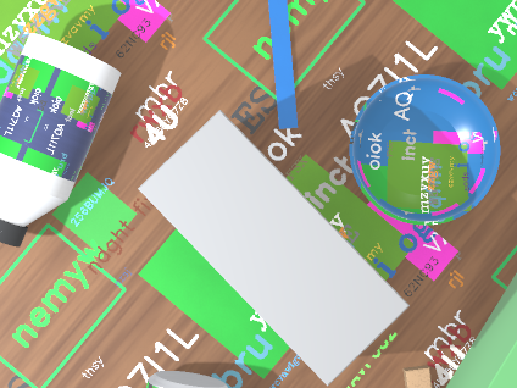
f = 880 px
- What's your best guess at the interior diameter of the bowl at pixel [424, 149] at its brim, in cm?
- 9 centimetres
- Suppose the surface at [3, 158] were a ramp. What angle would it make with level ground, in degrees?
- 15°
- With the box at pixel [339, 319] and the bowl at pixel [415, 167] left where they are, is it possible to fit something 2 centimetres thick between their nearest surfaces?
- Yes
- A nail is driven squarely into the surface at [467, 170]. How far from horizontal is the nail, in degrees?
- 55°
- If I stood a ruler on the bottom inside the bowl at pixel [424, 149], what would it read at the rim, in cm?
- 2 centimetres
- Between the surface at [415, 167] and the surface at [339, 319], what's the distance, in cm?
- 14 centimetres
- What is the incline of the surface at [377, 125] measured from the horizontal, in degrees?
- 34°
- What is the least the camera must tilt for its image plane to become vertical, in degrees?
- 88°
